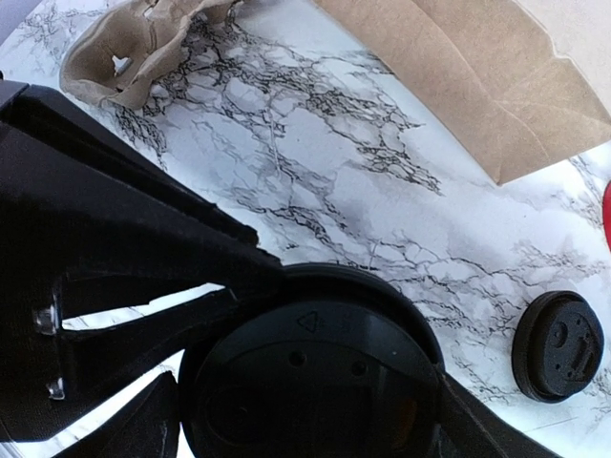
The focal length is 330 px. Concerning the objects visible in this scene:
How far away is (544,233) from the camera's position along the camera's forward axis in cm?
21.8

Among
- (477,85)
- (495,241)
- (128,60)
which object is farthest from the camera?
(128,60)

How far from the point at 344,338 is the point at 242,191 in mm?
156

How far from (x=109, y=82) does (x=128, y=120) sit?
0.05 m

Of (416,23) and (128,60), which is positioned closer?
(416,23)

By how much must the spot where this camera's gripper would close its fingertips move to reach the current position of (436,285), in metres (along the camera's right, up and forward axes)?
(0.094, 0.011, 0.115)

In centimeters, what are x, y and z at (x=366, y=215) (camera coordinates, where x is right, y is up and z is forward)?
(4.6, 0.7, 21.9)

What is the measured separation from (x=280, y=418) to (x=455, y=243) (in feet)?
0.60

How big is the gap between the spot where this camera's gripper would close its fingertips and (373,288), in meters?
0.04

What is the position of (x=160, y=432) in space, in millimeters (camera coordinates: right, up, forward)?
(-40, -60, 78)

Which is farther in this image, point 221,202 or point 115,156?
point 221,202

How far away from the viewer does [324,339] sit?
86 mm

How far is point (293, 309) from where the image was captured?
88mm

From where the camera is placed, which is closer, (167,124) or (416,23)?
(416,23)

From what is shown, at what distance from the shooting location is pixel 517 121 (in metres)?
0.17

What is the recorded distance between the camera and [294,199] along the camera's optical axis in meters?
0.22

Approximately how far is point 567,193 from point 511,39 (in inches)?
7.01

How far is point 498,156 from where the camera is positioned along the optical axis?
0.672ft

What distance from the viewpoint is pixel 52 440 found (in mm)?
176

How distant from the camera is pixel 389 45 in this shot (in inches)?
8.19

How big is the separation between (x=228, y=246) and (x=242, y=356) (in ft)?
0.11

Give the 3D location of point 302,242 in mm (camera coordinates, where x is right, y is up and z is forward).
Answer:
(3, -11, 215)

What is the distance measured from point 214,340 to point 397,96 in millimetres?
228

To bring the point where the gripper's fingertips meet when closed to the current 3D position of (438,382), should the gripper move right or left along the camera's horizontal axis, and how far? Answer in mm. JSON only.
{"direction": "right", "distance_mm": 41}

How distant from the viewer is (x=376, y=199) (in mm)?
222

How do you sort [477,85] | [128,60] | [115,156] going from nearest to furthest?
[115,156], [477,85], [128,60]

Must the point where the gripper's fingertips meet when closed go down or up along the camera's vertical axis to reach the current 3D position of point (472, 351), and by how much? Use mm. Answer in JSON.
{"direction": "down", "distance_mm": 36}
